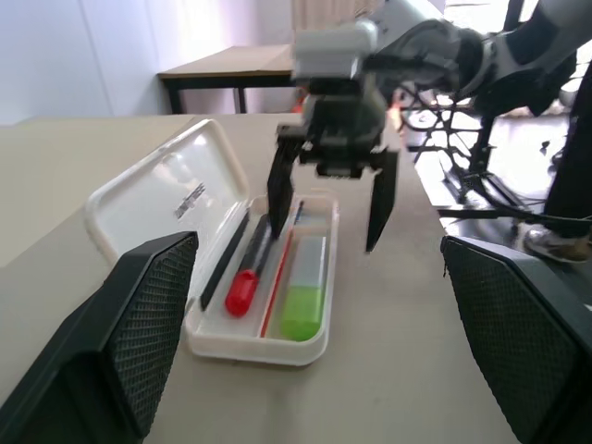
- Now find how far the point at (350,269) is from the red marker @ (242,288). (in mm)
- Roughly 82 mm in a straight line.
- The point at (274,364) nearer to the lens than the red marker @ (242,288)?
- yes
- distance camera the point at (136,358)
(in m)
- It's about 0.065 m away.
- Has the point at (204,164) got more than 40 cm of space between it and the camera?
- no
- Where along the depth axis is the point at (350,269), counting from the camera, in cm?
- Roughly 27.5 cm.
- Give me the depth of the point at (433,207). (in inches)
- It's 14.4 in away.
